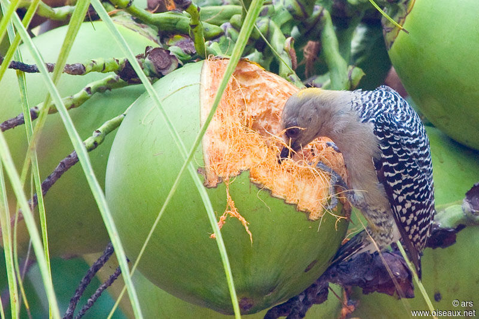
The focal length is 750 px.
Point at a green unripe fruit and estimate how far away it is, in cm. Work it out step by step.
Pixel: (228, 189)
Endpoints: (160, 79), (276, 302)
Size in pixels = sqrt((276 - 160)**2 + (302 - 79)**2) = 251 px
Actual size ~ 17.4 cm
Depth = focal length * actual size / size in pixels = 750 * 17.4 / 251 = 52.0 cm
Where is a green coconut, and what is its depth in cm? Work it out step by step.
Pixel: (185, 309)
Endpoints: (97, 276), (338, 316)
Size in pixels = sqrt((338 - 97)**2 + (316 - 276)**2) = 244 px
Actual size ~ 21.0 cm
Depth = focal length * actual size / size in pixels = 750 * 21.0 / 244 = 64.5 cm
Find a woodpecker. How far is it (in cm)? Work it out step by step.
Pixel: (371, 161)
Endpoints: (321, 89), (420, 276)
Size in pixels = sqrt((420 - 321)**2 + (276 - 89)**2) = 212 px
Actual size ~ 18.7 cm
Depth = focal length * actual size / size in pixels = 750 * 18.7 / 212 = 66.2 cm
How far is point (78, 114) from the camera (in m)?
0.586
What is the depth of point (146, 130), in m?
0.515
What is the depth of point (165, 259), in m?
0.513
